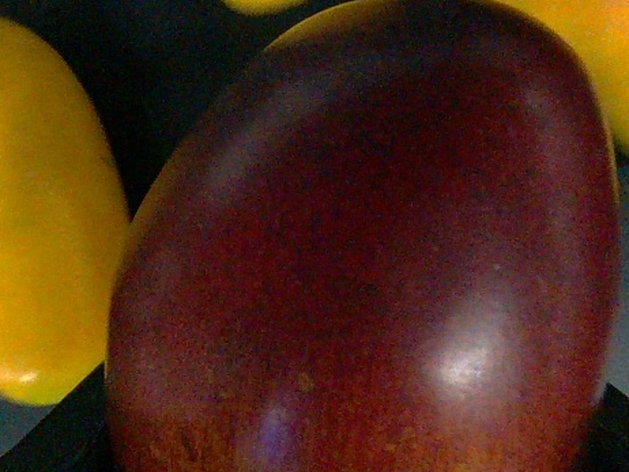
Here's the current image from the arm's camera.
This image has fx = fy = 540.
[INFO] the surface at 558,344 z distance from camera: 0.063 metres.
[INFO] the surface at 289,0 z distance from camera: 0.156 metres.
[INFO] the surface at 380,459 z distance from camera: 0.058 metres.
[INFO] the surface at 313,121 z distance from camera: 0.063 metres.
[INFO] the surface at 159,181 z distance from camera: 0.074 metres.
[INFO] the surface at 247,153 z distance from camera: 0.065 metres.
